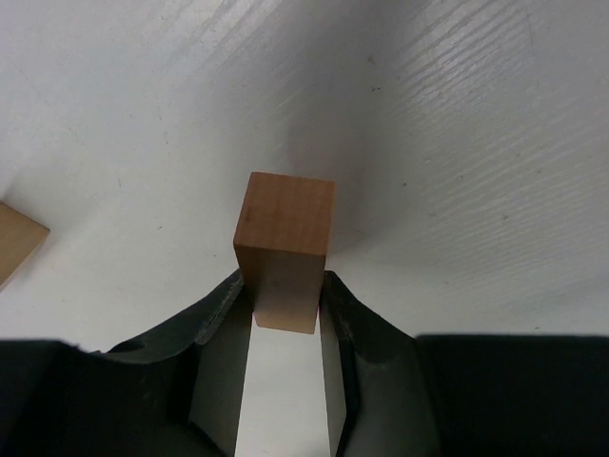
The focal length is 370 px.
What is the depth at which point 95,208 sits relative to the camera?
0.514 ft

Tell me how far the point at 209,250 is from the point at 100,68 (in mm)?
81

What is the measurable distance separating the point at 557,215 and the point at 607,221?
0.055 feet

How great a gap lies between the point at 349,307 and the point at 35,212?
0.149 metres

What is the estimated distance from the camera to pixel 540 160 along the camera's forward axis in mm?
114

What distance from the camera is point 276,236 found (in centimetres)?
9.7

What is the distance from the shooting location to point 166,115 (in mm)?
122

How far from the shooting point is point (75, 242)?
175 millimetres

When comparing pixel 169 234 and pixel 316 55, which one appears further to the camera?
pixel 169 234

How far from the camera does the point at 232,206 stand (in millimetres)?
145

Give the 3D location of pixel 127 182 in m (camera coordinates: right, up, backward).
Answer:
(-0.067, 0.020, -0.144)

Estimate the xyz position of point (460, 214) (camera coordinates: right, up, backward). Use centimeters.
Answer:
(5.7, 0.7, -13.3)

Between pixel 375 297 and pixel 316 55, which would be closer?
pixel 316 55

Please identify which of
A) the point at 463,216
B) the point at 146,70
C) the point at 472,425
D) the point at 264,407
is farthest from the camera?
the point at 264,407

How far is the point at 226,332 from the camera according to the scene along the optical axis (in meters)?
0.108

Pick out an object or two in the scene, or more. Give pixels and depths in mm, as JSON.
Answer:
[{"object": "tan wooden block", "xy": [284, 228], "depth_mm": 98}]

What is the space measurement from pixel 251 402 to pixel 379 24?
0.262 m

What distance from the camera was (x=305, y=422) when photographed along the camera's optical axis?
289 millimetres
